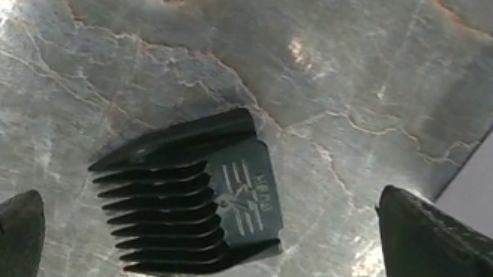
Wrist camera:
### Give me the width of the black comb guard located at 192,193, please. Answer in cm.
5.4 cm

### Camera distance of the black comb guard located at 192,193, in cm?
17.1 cm

